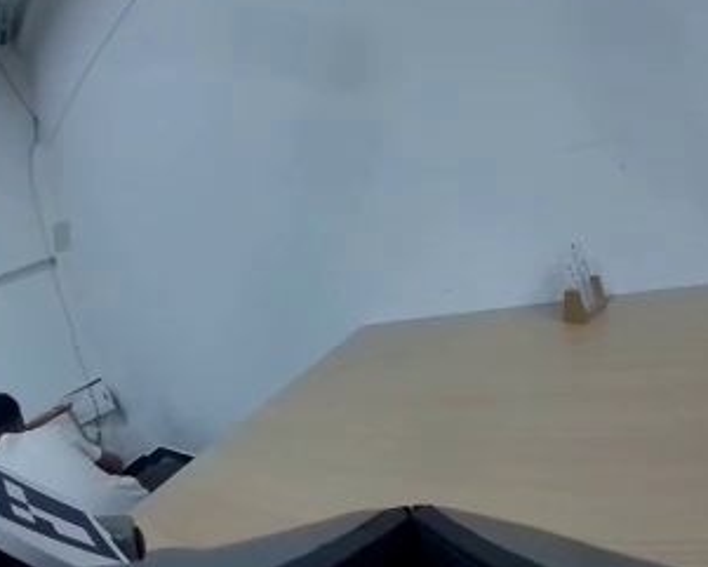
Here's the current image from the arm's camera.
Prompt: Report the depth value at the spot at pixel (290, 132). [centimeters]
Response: Close to 85.3 cm.

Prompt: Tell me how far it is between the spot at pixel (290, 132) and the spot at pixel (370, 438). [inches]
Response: My estimate is 28.8 in.

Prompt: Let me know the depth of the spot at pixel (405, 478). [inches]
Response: About 12.3 in.

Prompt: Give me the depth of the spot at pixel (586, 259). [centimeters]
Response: About 57.2 cm from the camera.

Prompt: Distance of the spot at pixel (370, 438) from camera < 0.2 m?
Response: no

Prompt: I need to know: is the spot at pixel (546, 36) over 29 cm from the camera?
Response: yes

